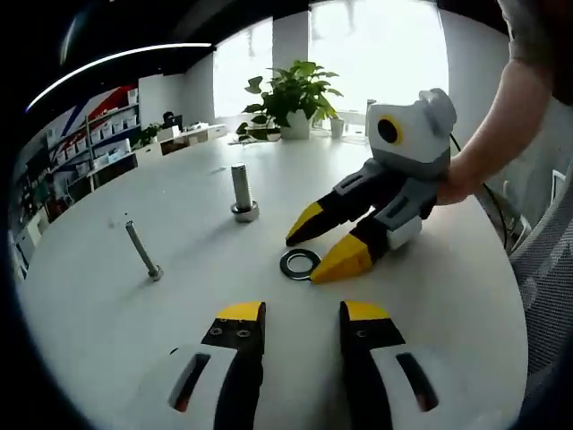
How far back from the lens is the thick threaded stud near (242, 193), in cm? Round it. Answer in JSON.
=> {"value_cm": 20}
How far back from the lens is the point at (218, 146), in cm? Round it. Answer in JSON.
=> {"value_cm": 68}
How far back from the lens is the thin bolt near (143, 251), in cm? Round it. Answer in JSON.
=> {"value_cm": 12}
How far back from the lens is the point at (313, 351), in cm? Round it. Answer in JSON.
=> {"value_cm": 9}
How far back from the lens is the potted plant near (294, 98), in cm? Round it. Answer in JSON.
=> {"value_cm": 58}
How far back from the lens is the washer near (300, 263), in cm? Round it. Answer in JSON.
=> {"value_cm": 16}
